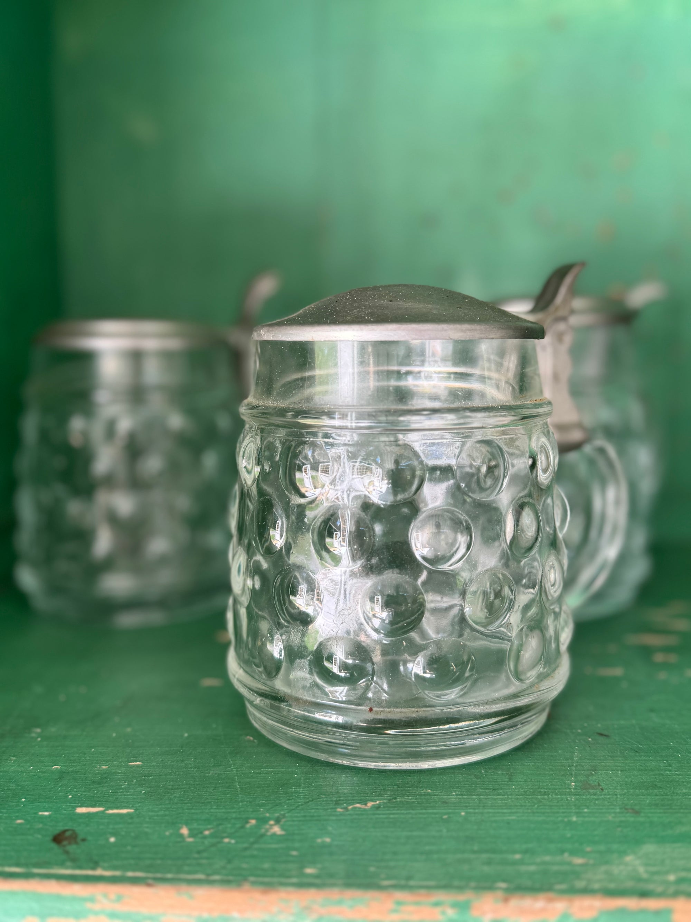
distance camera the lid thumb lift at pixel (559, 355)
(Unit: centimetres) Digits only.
23.0
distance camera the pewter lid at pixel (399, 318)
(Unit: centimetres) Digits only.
19.5
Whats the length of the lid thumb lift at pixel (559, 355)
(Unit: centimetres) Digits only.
3.3
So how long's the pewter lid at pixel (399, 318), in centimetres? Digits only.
4.5
